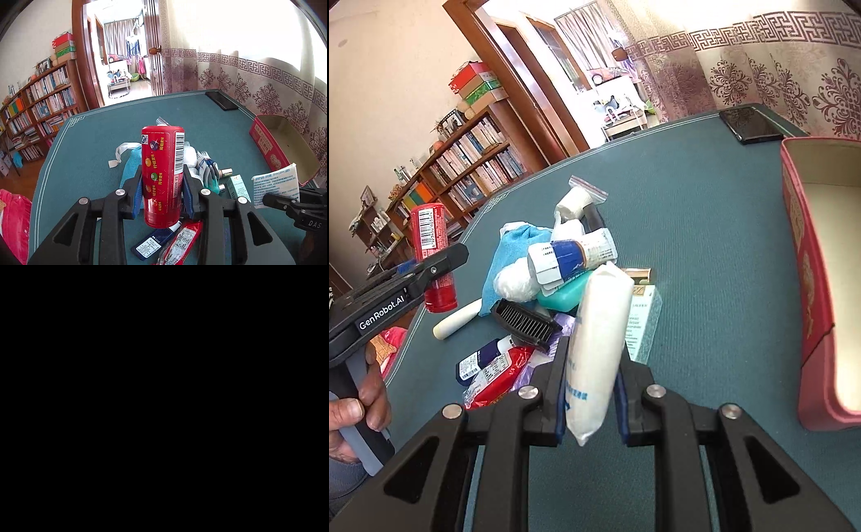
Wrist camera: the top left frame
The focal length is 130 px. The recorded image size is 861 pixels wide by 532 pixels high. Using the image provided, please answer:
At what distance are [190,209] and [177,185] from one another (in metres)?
0.03

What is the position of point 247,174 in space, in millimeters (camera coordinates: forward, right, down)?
(219, 188, 84)

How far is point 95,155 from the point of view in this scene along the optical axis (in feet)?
0.96

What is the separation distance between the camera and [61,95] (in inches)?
40.00

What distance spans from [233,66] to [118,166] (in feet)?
1.97

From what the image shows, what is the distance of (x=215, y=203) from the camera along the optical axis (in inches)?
2.50

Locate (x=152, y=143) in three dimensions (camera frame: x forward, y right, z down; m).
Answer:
(0.090, -0.007, 0.005)

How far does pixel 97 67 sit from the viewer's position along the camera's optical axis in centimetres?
202.0

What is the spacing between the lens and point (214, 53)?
503 mm

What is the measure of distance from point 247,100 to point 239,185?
0.40 metres

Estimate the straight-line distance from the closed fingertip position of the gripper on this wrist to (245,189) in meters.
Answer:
0.17

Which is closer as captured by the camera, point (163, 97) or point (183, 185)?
point (183, 185)

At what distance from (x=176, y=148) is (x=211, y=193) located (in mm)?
42

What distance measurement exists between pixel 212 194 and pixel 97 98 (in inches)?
64.19

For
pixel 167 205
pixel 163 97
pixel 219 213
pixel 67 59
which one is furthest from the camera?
pixel 67 59

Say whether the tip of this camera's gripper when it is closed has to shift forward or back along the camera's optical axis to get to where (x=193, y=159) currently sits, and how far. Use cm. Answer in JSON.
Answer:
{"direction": "forward", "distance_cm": 8.4}

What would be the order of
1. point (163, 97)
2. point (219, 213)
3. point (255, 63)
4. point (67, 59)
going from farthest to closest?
point (67, 59) → point (163, 97) → point (255, 63) → point (219, 213)

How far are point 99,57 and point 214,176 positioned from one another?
126.28 inches

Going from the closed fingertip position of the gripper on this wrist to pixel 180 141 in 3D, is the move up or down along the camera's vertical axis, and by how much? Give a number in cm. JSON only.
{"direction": "up", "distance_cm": 3.1}

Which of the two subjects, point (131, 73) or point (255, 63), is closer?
point (255, 63)

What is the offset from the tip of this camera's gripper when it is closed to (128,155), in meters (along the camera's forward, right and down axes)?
(0.158, -0.078, 0.011)

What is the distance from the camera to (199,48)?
0.49m

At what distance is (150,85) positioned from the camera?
349.1 centimetres

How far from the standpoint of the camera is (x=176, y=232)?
0.14 meters

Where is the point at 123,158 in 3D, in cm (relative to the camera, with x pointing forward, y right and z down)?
(28.3, -9.0, 5.2)

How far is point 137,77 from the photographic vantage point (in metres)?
3.99

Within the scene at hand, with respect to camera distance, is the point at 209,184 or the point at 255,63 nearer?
the point at 209,184
